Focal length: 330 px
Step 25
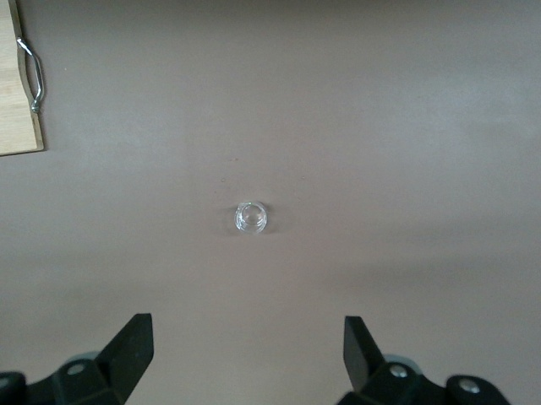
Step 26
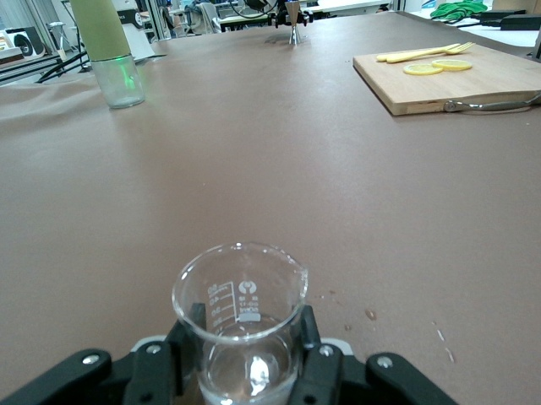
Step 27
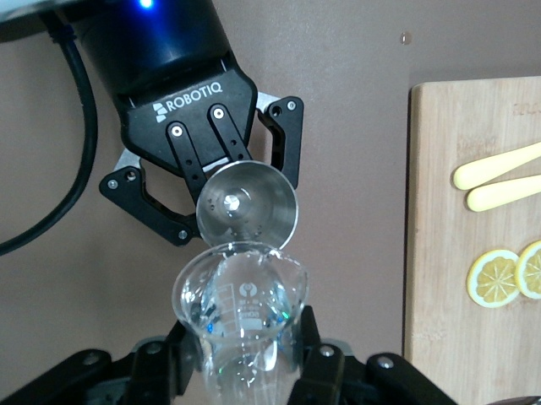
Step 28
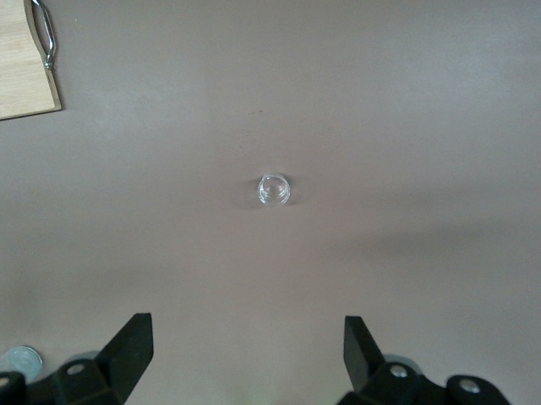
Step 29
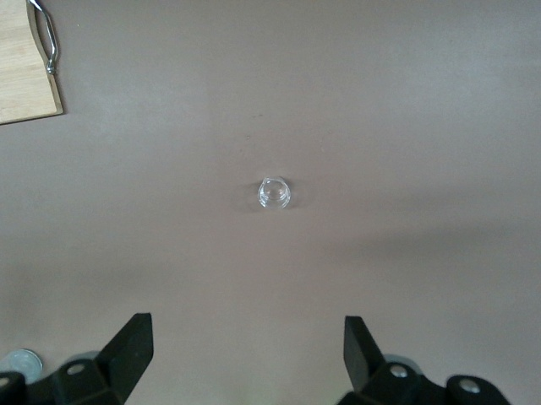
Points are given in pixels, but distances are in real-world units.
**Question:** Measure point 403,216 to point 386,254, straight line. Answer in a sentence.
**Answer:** I'd say 73 millimeters.

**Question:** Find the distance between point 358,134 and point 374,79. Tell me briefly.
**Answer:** roughly 87 millimeters

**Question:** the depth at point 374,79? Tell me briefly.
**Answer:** Approximately 509 millimeters.

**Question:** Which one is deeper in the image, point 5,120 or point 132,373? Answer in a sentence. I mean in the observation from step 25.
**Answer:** Point 5,120 is further away.

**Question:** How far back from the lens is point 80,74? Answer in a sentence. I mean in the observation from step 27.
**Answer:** Point 80,74 sits about 145 millimeters away.

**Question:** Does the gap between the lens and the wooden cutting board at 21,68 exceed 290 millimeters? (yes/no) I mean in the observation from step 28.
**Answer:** yes

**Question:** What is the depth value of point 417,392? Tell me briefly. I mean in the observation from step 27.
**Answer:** Approximately 94 millimeters.

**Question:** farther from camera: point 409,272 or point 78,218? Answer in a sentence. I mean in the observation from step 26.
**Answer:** It would be point 78,218.

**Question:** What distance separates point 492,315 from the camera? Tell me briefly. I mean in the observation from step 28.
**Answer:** Close to 590 millimeters.

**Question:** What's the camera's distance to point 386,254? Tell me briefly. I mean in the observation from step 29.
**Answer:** 568 millimeters or so.

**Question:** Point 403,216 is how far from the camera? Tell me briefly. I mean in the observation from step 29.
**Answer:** Depth: 554 millimeters.

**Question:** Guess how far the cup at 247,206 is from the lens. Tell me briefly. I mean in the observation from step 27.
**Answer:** 171 millimeters or so.

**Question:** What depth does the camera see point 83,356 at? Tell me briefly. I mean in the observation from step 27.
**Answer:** Depth: 109 millimeters.

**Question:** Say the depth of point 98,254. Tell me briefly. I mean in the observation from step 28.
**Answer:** Around 579 millimeters.

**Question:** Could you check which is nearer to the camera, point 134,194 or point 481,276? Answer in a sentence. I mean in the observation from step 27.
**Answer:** Point 134,194 sits closer.

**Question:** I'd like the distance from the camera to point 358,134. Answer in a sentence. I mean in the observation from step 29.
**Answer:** That's 527 millimeters.

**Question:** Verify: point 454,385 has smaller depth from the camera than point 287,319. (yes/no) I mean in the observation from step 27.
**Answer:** no

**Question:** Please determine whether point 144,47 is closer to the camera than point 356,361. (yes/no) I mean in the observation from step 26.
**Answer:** no

